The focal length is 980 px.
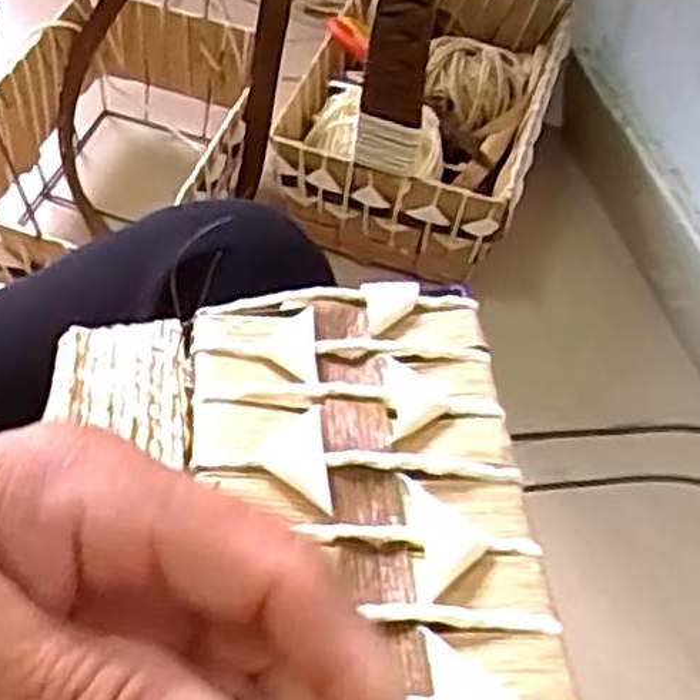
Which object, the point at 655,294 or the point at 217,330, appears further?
the point at 655,294

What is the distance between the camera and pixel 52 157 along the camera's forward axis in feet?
3.28

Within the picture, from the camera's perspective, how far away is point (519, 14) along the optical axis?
3.596ft

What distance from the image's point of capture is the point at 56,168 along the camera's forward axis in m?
1.01

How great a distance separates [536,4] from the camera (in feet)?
3.55

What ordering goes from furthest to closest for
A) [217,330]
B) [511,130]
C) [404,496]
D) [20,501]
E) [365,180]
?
[511,130], [365,180], [217,330], [404,496], [20,501]

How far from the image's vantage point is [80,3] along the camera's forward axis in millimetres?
980

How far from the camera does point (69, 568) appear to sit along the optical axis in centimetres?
17.1

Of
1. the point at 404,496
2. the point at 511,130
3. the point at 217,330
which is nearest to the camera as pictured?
the point at 404,496

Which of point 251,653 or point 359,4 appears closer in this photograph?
point 251,653

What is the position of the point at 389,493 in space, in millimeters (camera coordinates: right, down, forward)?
(12, 42, 298)

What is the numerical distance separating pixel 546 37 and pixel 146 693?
1042mm

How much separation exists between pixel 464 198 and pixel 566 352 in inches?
9.49

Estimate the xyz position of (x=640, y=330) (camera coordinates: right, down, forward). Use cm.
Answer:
(29.4, -2.2, 102.8)

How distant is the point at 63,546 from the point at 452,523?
0.479 ft

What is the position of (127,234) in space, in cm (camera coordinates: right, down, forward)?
(-10.3, -5.3, 44.6)

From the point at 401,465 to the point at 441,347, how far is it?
0.06 meters

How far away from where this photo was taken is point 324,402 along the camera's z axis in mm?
320

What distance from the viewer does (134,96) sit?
1.08 meters

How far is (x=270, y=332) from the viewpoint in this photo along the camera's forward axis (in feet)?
1.15

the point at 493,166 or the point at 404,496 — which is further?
the point at 493,166

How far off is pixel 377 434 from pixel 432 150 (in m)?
0.69

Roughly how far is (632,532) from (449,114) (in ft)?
1.47
